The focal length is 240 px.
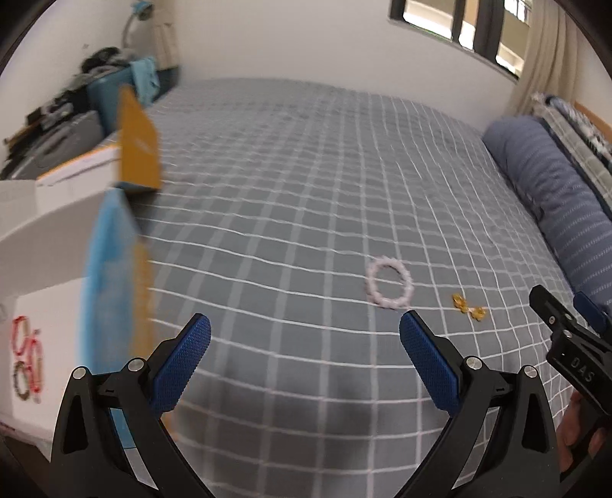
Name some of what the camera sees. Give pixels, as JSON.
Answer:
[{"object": "brown bead bracelet", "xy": [21, 385]}, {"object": "white box", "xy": [42, 245]}, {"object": "pale pink bead bracelet", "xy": [389, 285]}]

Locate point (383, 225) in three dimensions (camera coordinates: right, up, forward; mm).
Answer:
(126, 42, 360)

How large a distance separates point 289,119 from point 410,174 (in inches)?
15.79

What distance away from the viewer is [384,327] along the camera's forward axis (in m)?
0.237

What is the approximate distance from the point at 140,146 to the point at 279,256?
0.254 meters

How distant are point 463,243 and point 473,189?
29.8 cm

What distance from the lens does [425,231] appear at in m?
0.363

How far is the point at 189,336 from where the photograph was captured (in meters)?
0.088

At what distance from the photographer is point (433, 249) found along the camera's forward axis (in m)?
0.335

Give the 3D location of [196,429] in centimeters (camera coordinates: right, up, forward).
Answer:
(-9.7, -16.0, 15.1)

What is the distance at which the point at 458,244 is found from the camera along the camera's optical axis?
1.150 feet

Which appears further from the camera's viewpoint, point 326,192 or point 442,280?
point 326,192

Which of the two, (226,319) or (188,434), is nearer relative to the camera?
(188,434)

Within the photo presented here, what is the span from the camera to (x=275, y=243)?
1.007 feet

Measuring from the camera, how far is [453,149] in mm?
678

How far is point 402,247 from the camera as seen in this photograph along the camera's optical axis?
1.079 ft

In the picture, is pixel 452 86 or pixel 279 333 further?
pixel 452 86

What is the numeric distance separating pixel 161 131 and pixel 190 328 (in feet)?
2.429
